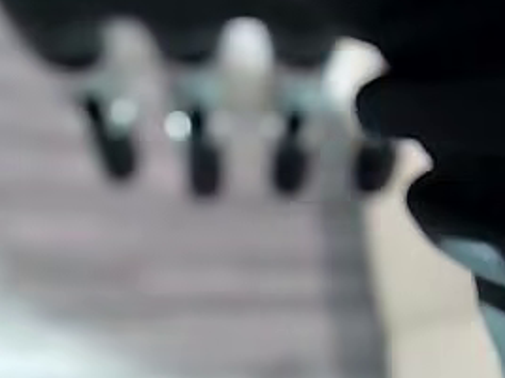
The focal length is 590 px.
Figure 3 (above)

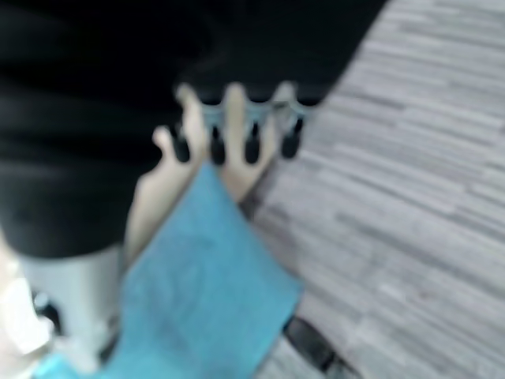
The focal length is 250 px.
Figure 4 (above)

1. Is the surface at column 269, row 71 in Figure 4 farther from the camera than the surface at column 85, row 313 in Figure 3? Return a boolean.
false
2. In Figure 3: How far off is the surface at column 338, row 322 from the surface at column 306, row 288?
5.8 cm
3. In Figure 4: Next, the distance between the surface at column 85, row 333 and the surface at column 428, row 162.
73.7 cm
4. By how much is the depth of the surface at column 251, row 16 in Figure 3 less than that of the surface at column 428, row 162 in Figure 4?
50.5 cm
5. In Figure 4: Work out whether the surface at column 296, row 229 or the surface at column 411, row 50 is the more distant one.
the surface at column 411, row 50
